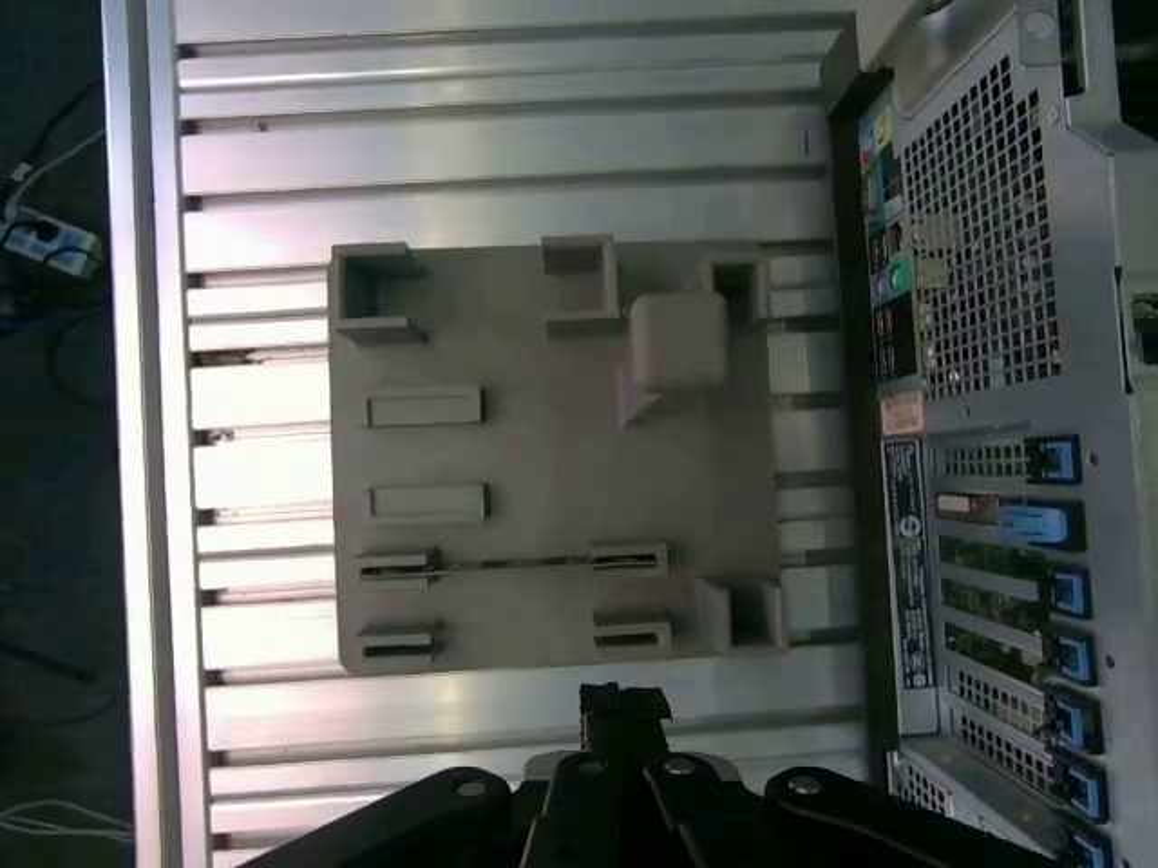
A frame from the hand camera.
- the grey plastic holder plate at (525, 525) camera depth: 34.9 cm
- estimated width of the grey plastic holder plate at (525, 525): 21.3 cm
